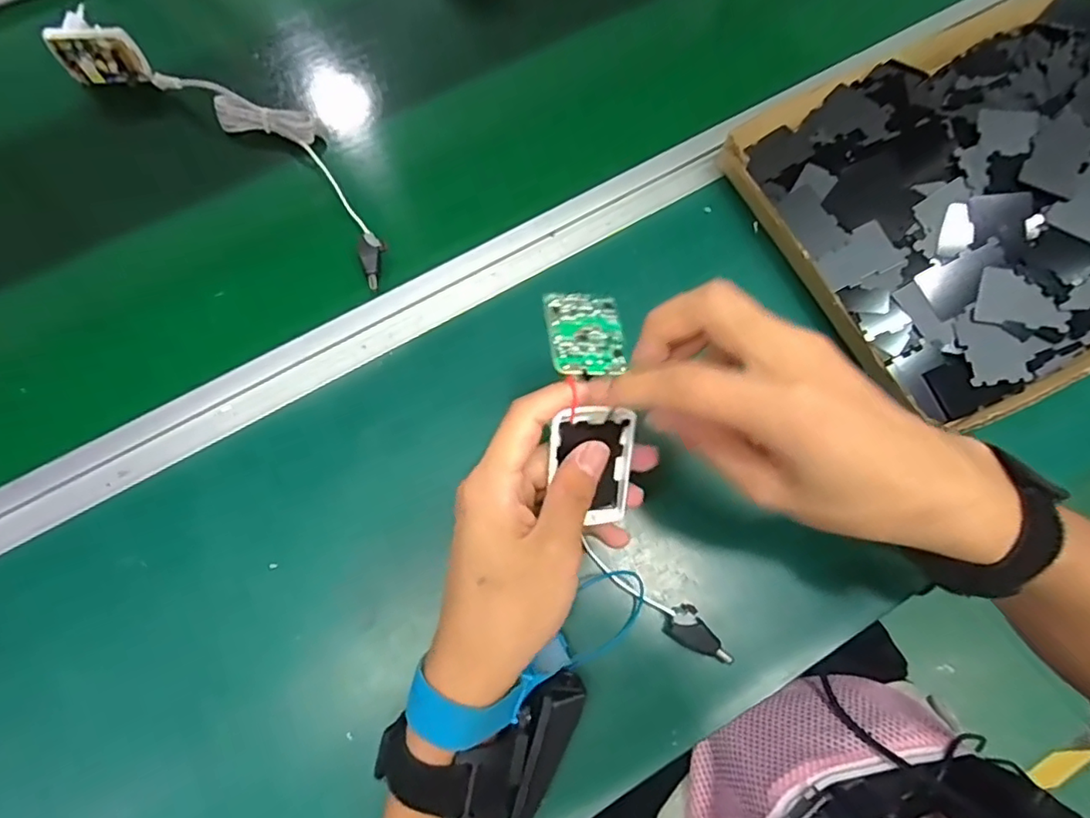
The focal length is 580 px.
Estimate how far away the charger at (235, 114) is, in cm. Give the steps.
Opposite edges: (62, 19), (386, 250)
Actual size ~ 29.9 cm
Size in pixels = sqrt((386 - 62)**2 + (250 - 19)**2) = 398 px
Depth = focal length * actual size / size in pixels = 580 * 29.9 / 398 = 43.6 cm
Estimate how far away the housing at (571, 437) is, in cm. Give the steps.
Opposite edges: (592, 406), (592, 526)
Actual size ~ 5.7 cm
Size in pixels = 526 - 406 = 120 px
Depth = focal length * actual size / size in pixels = 580 * 5.7 / 120 = 27.6 cm
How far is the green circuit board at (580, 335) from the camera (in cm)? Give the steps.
Opposite edges: (585, 293), (585, 378)
Actual size ~ 4.0 cm
Size in pixels = 378 - 293 = 85 px
Depth = focal length * actual size / size in pixels = 580 * 4.0 / 85 = 27.3 cm
